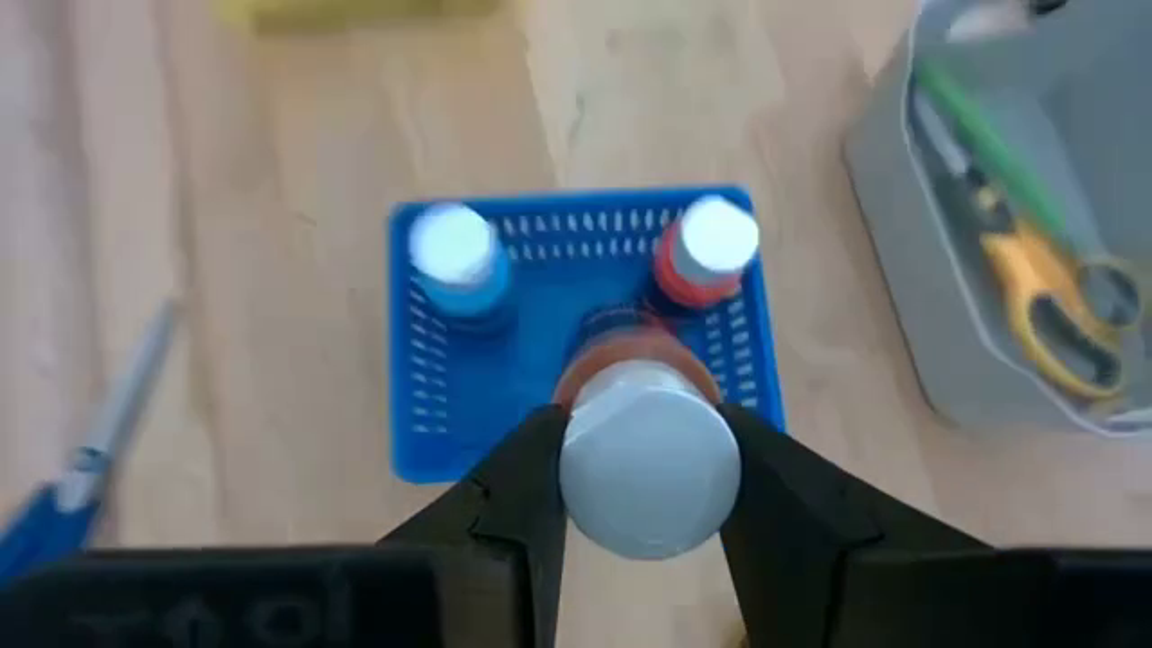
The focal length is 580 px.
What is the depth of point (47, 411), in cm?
28.0
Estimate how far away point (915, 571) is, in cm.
5.0
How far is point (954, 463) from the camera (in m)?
0.28
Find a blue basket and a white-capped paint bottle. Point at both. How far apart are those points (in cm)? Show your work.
Blue basket: at (423, 405), depth ≈ 25.6 cm
White-capped paint bottle: at (650, 449), depth ≈ 8.2 cm
Gap across the image ≈ 8.0 cm
Depth gap = 25.6 - 8.2 = 17.4 cm
Total distance = sqrt(gap across the image^2 + depth gap^2) = sqrt(8.0^2 + 17.4^2) = 19.2 cm
